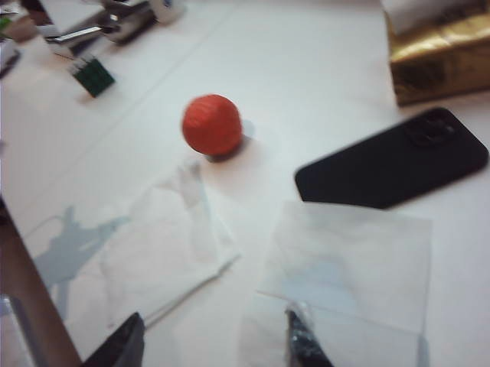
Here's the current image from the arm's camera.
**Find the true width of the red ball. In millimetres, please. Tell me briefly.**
The estimated width of the red ball is 69 mm.

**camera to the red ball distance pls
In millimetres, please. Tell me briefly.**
The estimated depth of the red ball from the camera is 398 mm.

